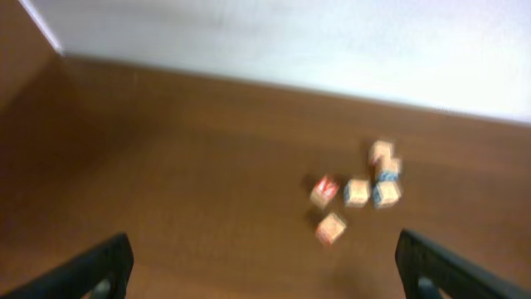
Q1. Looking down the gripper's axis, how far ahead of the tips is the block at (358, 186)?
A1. 311 millimeters ahead.

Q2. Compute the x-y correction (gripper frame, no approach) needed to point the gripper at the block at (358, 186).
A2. Shift 156 millimeters to the right and 182 millimeters down.

